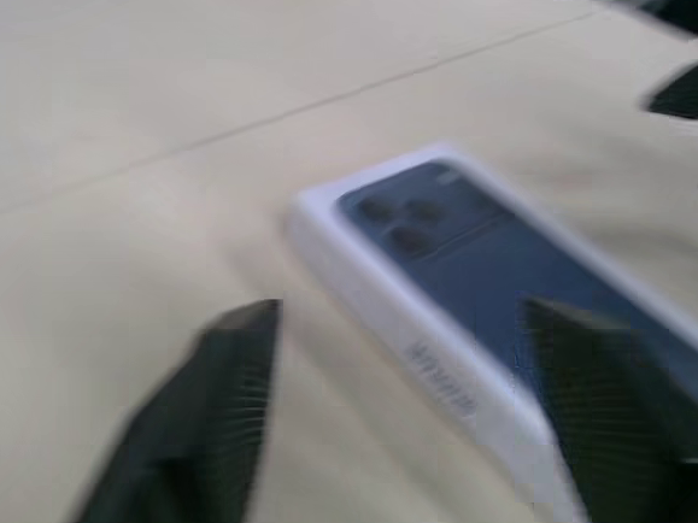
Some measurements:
**How much is the distance from the point at (482, 472) to the point at (411, 252) (mm)? Return JSON.**
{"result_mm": 77}

**How far into the scene is the point at (685, 107), counting from the camera (mm)? Return JSON.**
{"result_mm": 195}

**Depth reading at the point at (327, 312) (mm)? Return JSON.**
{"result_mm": 174}

**For this image, determine the depth of the point at (361, 397). (in mm) Return JSON.**
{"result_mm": 153}

